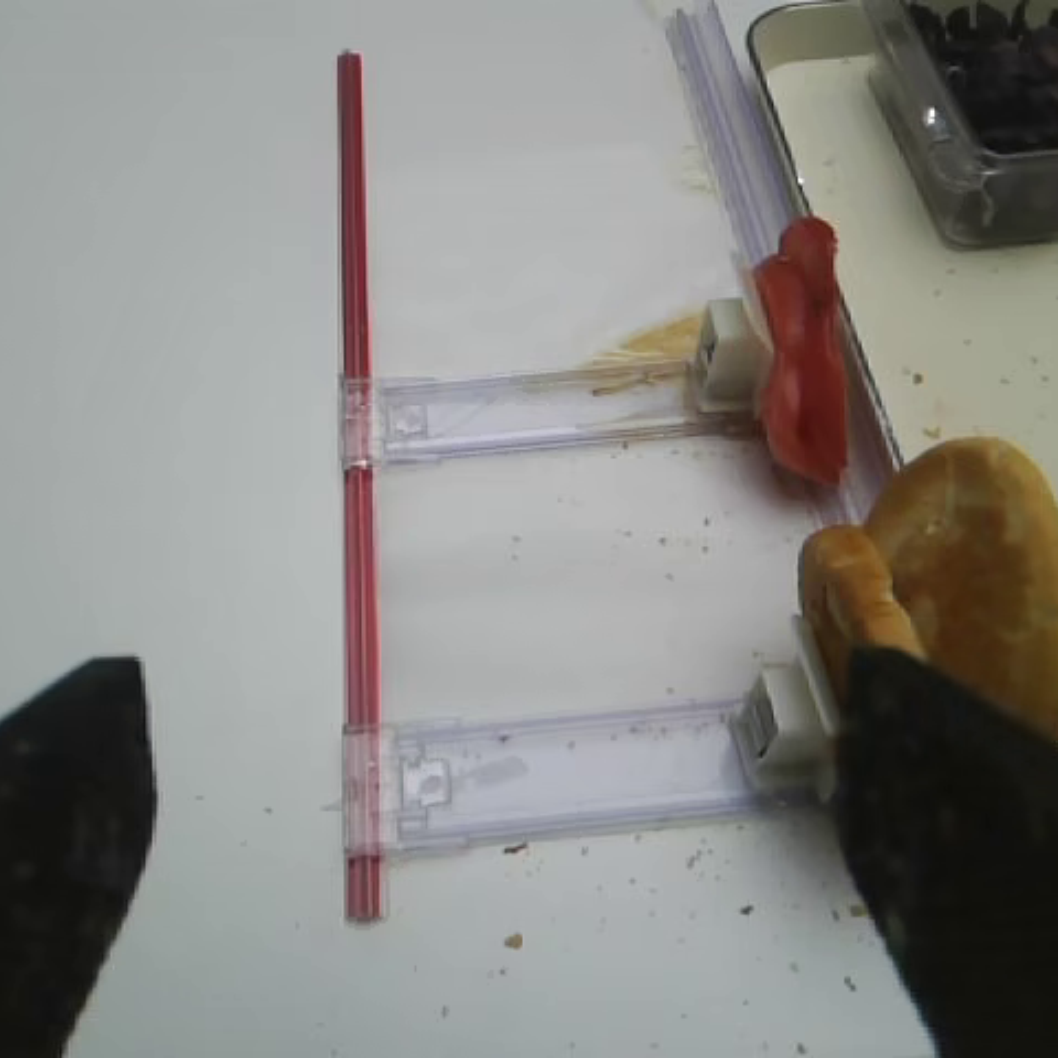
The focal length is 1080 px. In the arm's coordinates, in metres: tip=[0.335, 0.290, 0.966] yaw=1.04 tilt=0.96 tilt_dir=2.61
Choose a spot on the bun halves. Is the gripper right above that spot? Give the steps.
Bun halves: at (962, 585)
Spot straight below the gripper: (487, 1008)
Offset right in the picture ≈ 0.125 m
Offset up in the picture ≈ 0.088 m
Picture right, in the arm's axes = (cos(yaw), sin(yaw)) = (cos(1.04), sin(1.04)) = (0.506, 0.862)
Picture up, in the arm's axes = (-sin(yaw), cos(yaw)) = (-0.862, 0.506)
Move = offset right × picture right + offset up × picture up = 0.125 × (0.506, 0.862) + 0.088 × (-0.862, 0.506) = (-0.013, 0.152) m
Goal = tip + move = (0.335, 0.290) + (-0.013, 0.152) = (0.322, 0.442) m
Distance to move = √((-0.013)² + 0.152²) = 0.153 m
Lined up (within 0.02 m)? 0.153 ≥ 0.02, so no
